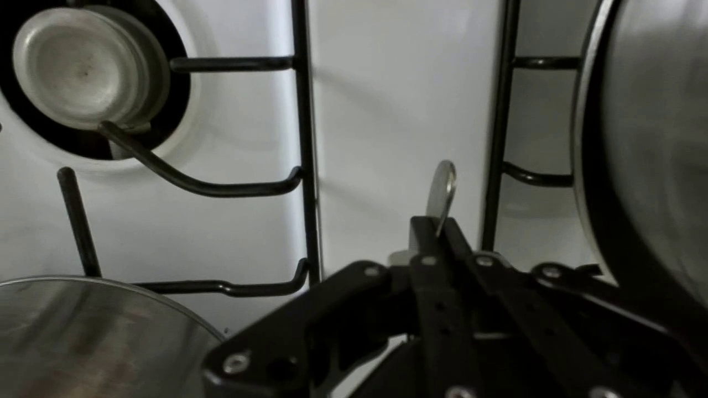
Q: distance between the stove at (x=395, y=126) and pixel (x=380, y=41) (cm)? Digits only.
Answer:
4.3
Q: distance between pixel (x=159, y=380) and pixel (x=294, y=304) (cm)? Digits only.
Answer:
13.0
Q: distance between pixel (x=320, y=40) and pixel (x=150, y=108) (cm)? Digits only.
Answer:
10.5
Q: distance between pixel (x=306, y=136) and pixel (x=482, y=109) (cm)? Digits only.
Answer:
9.5
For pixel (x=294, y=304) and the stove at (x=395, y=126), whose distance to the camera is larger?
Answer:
stove at (x=395, y=126)
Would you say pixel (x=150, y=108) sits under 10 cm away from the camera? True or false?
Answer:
false
